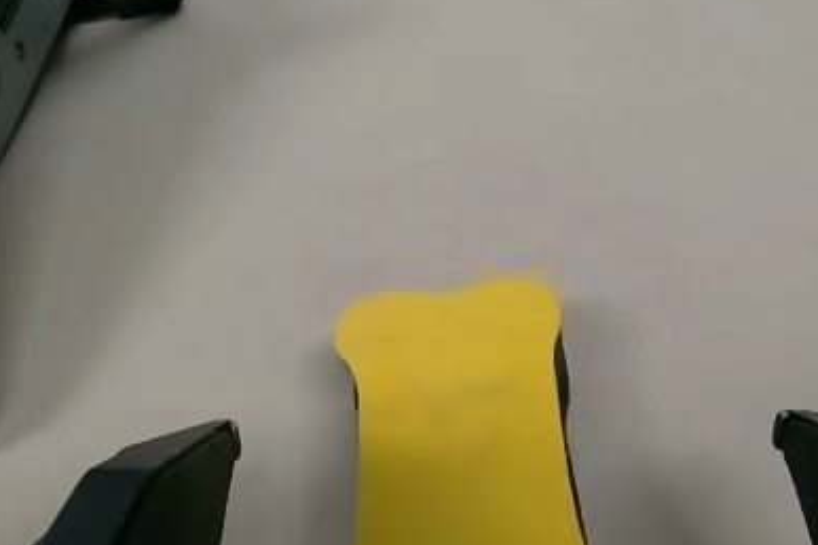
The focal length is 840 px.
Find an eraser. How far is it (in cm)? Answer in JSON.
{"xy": [472, 505], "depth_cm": 11.1}
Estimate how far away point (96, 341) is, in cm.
15.9
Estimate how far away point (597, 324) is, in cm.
14.6
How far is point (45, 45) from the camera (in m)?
0.218
